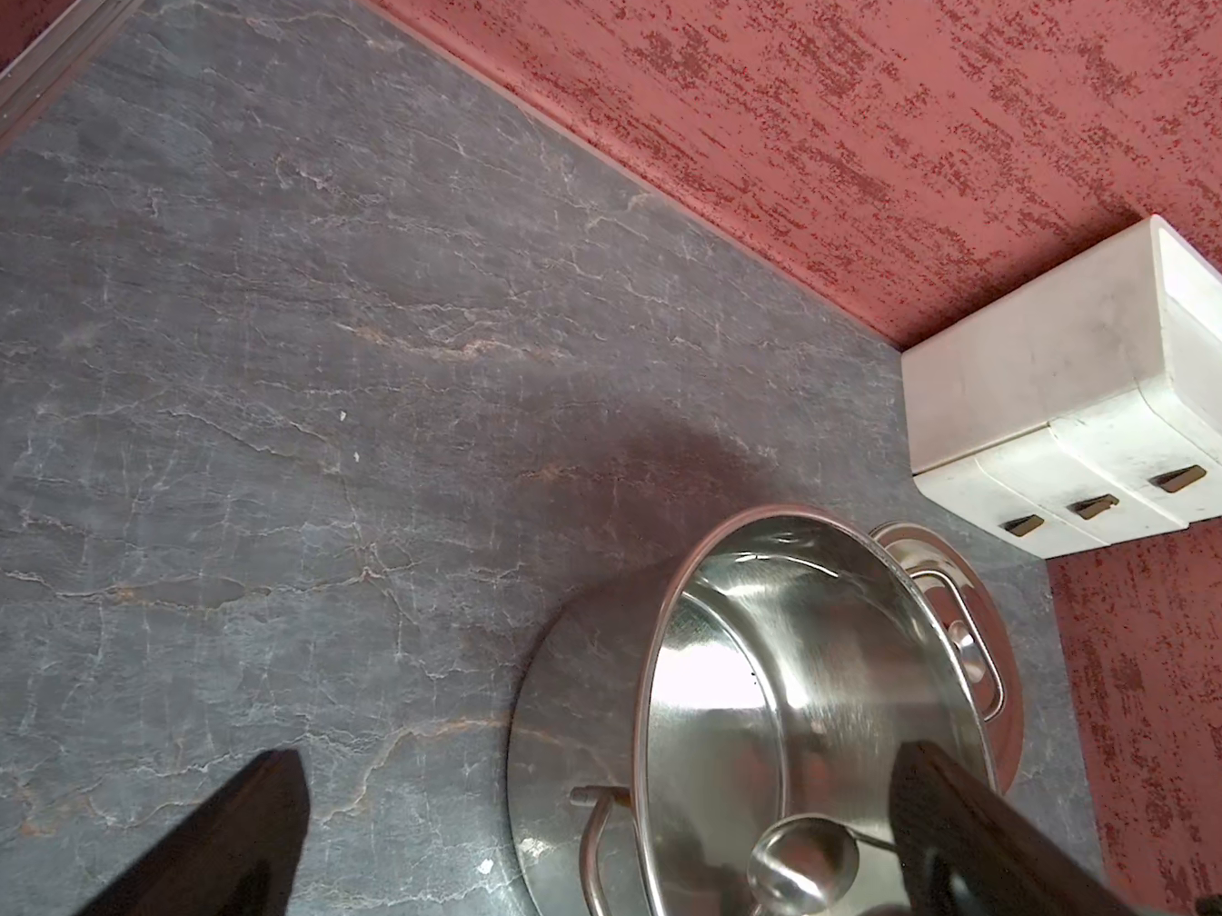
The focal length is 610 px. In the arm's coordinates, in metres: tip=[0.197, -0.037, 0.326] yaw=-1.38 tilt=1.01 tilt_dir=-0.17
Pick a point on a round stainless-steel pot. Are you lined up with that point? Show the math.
Round stainless-steel pot: pixel (729, 687)
Where the gripper would land if it went straight down: (321, 750)
Error right in the image ≈ 0.300 m
Error up in the image ≈ 0.039 m
Image right, in the arm's axes = (cos(yaw), sin(yaw)) = (cos(-1.38), sin(-1.38)) = (0.190, -0.982)
Image up, in the arm's axes = (-sin(yaw), cos(yaw)) = (0.982, 0.190)
Move = error right * image right + error up * image up = 0.300 * (0.190, -0.982) + 0.039 * (0.982, 0.190) = (0.095, -0.287) m
Goal = tip + move = (0.197, -0.037) + (0.095, -0.287) = (0.292, -0.324) m
Distance to move = sqrt(0.095^2 + (-0.287)^2) = 0.302 m
Lined up (within 0.02 m)? 0.302 >= 0.02, so no
